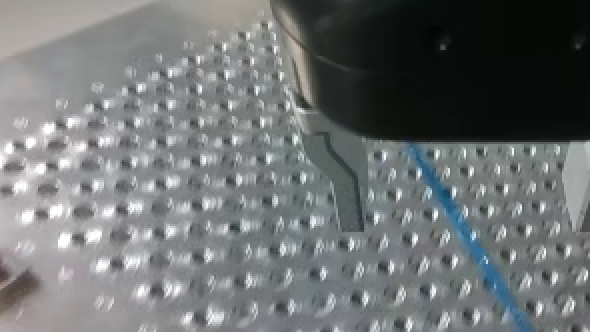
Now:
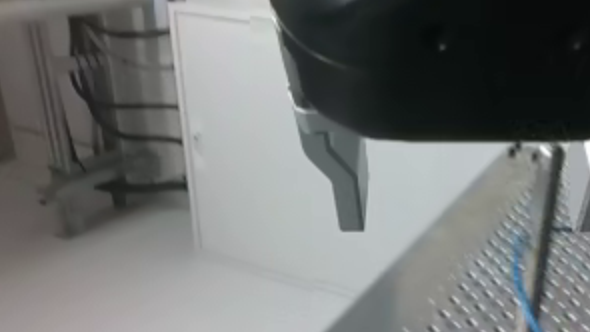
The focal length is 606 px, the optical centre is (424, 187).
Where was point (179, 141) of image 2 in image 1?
out of view
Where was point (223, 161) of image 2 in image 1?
out of view
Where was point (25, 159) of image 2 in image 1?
out of view
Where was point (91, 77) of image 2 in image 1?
out of view
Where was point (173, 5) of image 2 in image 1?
out of view
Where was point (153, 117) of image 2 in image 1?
out of view
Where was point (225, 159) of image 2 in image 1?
out of view
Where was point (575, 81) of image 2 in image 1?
on the gripper
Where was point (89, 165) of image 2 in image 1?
out of view
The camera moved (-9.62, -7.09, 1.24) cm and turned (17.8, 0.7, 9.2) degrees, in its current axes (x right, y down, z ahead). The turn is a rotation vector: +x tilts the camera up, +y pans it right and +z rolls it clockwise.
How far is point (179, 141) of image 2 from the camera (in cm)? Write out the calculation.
Match in image 1: out of view, so can't triangulate
Depth by eye: about 195.2 cm
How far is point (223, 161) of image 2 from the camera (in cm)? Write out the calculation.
Match in image 1: out of view, so can't triangulate
Depth by eye: about 164.2 cm
